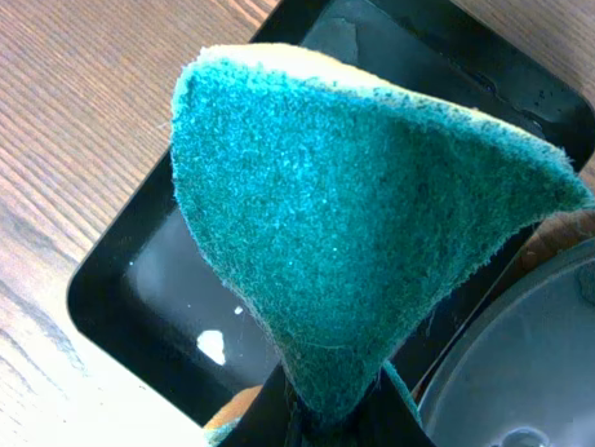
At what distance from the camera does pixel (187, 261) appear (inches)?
Maybe 11.0 in.
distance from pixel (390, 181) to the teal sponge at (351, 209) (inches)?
0.3 in or so.
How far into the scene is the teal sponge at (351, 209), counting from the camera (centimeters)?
The depth is 6.1 cm.
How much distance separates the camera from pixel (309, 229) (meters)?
About 0.062 m.
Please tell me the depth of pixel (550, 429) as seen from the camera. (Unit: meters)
That's 0.250 m.
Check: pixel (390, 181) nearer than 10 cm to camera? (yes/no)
yes
